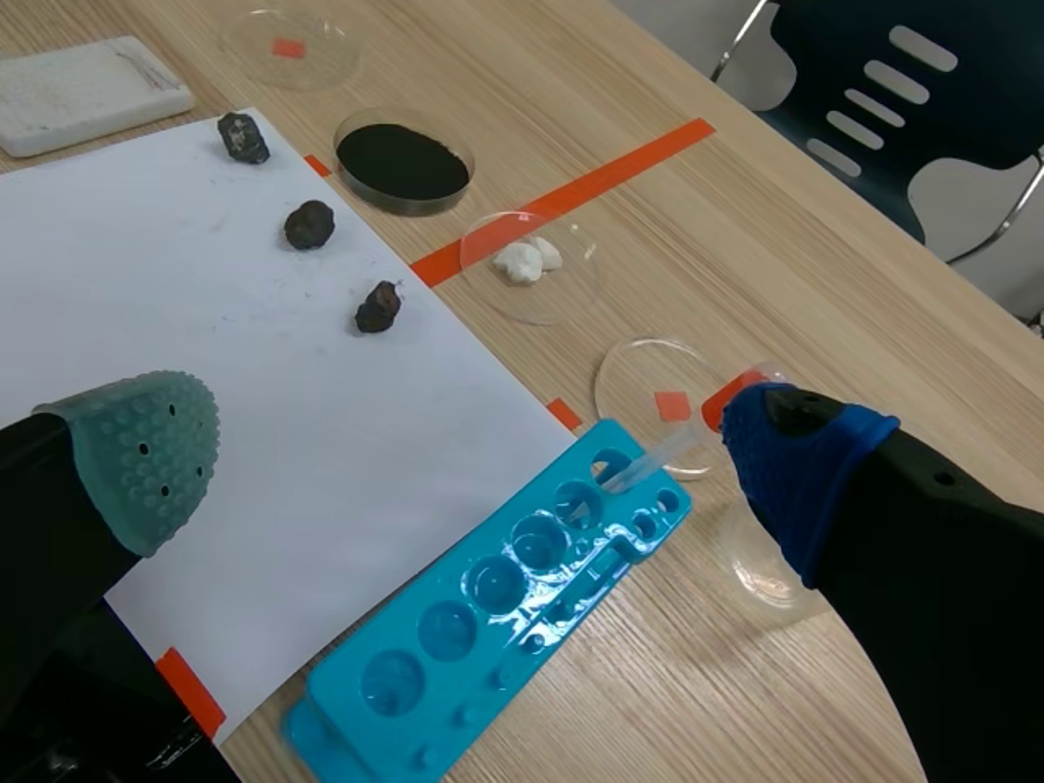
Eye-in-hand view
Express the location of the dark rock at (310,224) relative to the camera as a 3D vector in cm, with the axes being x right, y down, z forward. (-12.0, -8.9, 34.6)
